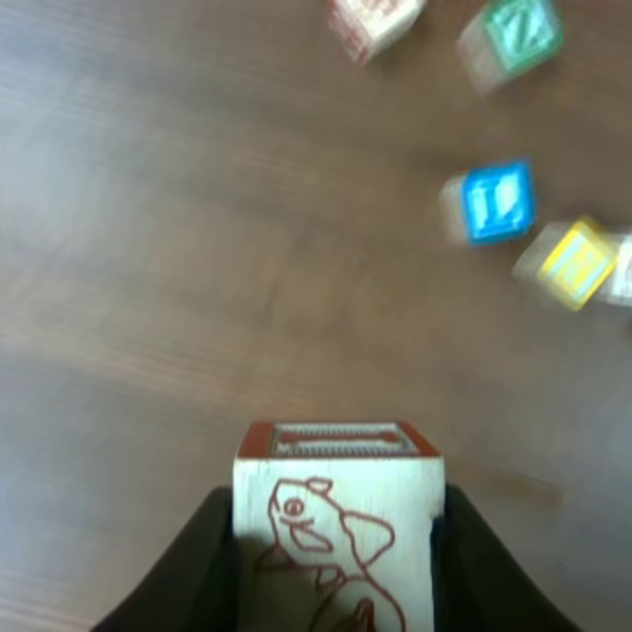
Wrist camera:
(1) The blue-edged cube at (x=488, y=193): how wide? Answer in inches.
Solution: roughly 1.8 inches
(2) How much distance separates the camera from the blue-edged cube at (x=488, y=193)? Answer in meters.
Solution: 0.265 meters.
